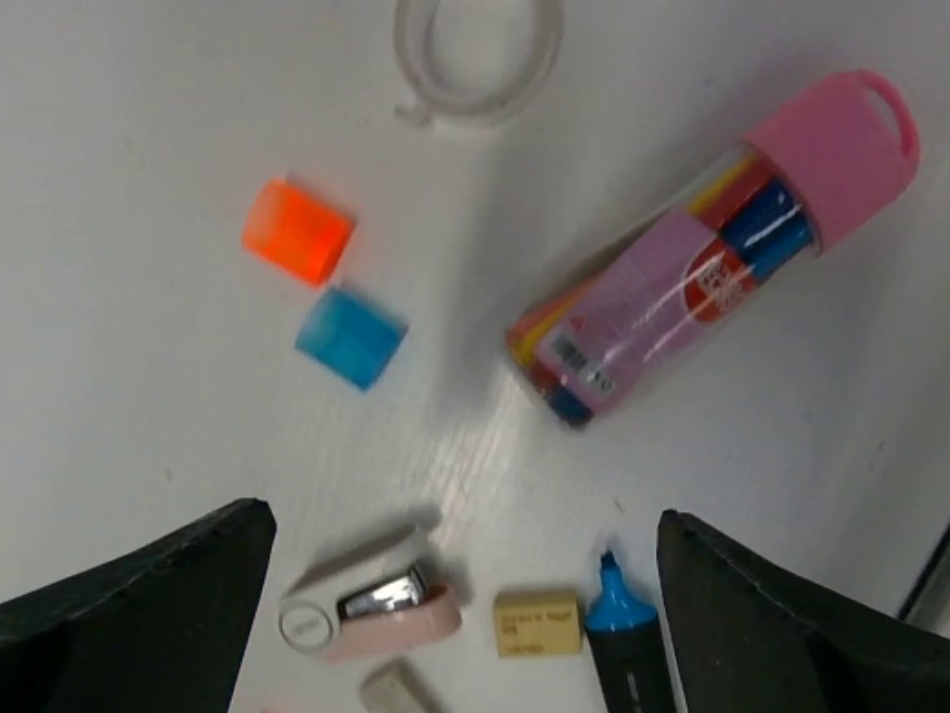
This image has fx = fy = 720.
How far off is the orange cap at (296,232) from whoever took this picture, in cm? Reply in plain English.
The depth is 24.8 cm.
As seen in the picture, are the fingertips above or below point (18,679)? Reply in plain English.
In the picture, the fingertips are above point (18,679).
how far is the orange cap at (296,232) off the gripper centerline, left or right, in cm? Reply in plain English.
Estimate: 6.2 cm to the left.
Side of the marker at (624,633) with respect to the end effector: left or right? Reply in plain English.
Right, that's it.
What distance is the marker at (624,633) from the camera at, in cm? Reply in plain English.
26.2 cm.
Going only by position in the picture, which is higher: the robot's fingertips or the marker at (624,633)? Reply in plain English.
In the picture, the robot's fingertips appear higher than the marker at (624,633).
